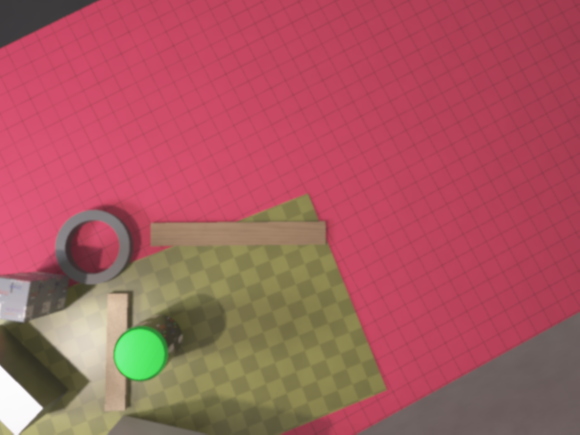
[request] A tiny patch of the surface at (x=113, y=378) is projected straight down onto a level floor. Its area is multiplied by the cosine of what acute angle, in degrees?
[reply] 0
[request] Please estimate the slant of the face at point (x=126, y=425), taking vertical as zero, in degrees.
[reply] 0
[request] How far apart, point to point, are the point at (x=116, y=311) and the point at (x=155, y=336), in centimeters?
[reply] 13.4
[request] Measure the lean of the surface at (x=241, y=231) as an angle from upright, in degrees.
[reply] 90
